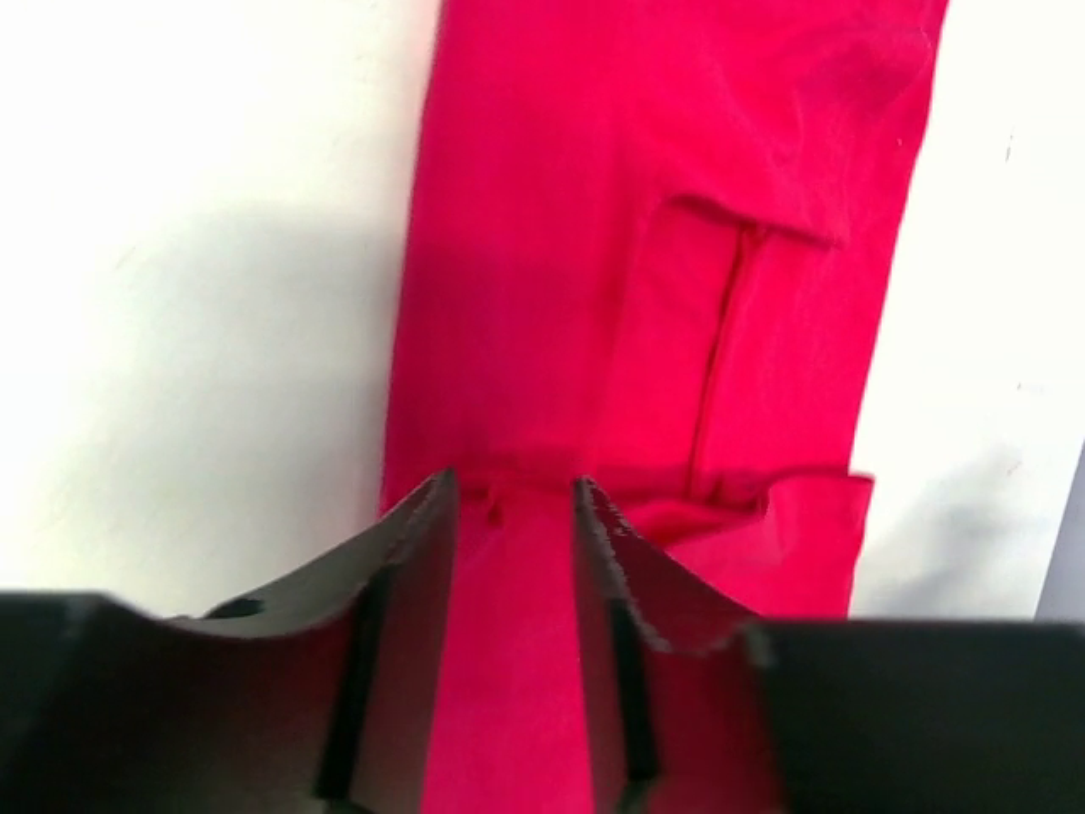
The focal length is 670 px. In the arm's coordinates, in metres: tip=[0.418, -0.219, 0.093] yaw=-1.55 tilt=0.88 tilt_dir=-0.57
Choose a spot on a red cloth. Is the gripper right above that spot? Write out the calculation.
Red cloth: pixel (662, 185)
Spot straight below the gripper: (390, 430)
Gap right in the picture ≈ 0.100 m
Gap up in the picture ≈ 0.081 m
Picture right, in the arm's axes = (cos(yaw), sin(yaw)) = (cos(-1.55), sin(-1.55)) = (0.021, -1.000)
Picture up, in the arm's axes = (-sin(yaw), cos(yaw)) = (1.000, 0.021)
Move = gap right * picture right + gap up * picture up = 0.100 * (0.021, -1.000) + 0.081 * (1.000, 0.021) = (0.083, -0.098) m
New position = tip + move = (0.418, -0.219) + (0.083, -0.098) = (0.501, -0.317) m
Distance to move = sqrt(0.083^2 + (-0.098)^2) = 0.128 m
Lined up (within 0.02 m)? 0.128 >= 0.02, so no
